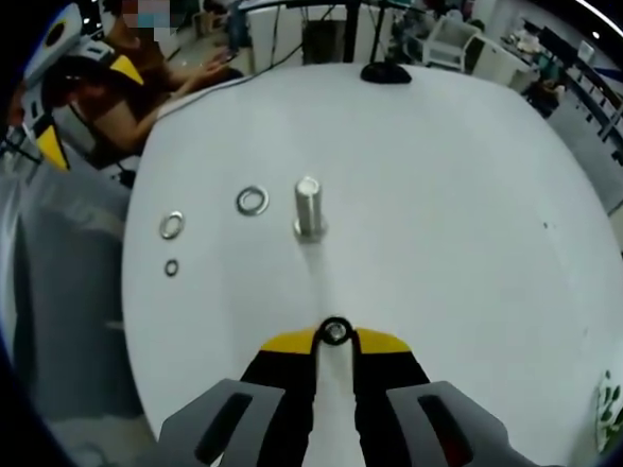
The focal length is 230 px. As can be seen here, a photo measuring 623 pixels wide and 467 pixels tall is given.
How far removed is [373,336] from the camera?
9.4 cm

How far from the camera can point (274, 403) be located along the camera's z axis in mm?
49

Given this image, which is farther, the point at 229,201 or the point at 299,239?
the point at 229,201

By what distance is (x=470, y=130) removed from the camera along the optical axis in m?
0.301

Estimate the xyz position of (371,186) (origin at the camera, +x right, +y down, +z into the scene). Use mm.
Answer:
(67, -53, 240)

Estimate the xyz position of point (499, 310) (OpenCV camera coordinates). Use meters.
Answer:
(0.200, 0.085, 0.169)

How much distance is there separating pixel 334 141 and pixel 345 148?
0.058 ft

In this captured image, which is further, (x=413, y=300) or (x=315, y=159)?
(x=315, y=159)

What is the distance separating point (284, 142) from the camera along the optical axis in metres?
0.274

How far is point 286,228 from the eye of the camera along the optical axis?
219mm

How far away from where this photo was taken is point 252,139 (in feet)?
0.918

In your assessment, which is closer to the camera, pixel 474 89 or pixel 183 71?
pixel 474 89

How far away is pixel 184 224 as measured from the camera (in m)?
0.224

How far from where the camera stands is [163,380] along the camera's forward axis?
0.150m

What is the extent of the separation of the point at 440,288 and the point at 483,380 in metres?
0.117

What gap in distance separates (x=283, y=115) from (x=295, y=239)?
0.675 ft

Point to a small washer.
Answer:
(335, 333)

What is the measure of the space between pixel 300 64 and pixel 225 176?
6.414 ft
